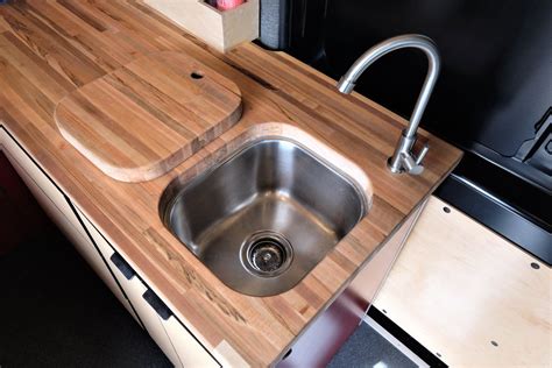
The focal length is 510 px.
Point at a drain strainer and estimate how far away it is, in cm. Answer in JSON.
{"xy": [267, 254], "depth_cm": 89.5}
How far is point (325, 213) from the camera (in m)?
0.90
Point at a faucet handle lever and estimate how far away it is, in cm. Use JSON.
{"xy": [415, 161], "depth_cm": 77.5}
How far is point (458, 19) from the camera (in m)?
0.74
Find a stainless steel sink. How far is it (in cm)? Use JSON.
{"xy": [264, 216], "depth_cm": 93.9}
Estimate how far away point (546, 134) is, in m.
0.72
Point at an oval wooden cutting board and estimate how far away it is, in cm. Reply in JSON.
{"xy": [148, 114], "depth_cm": 80.9}
